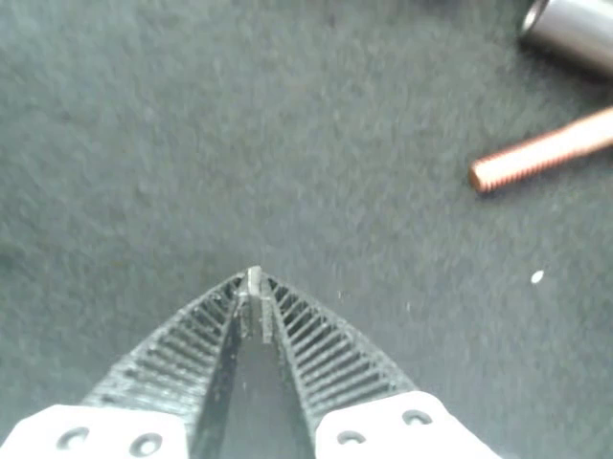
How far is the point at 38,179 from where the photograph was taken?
0.439 feet

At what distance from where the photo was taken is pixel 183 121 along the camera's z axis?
133mm

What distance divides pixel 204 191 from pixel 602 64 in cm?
12.1

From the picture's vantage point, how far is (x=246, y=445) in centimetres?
14.2

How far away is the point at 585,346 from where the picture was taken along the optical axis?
5.18 inches

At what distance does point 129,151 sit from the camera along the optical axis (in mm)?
133

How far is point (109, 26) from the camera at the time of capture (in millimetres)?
133

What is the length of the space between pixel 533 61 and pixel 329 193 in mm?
73

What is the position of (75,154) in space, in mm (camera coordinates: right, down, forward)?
(-68, -21, 134)

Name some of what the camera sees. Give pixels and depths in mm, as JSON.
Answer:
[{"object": "bolt", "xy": [541, 158], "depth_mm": 127}, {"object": "sleeve", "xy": [576, 29], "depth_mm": 120}]

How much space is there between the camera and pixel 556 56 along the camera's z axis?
131mm

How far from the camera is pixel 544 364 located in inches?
5.18

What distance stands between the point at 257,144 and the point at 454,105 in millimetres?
61

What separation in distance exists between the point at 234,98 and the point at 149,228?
47 mm

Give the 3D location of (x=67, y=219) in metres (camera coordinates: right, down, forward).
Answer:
(-0.070, -0.001, 0.134)
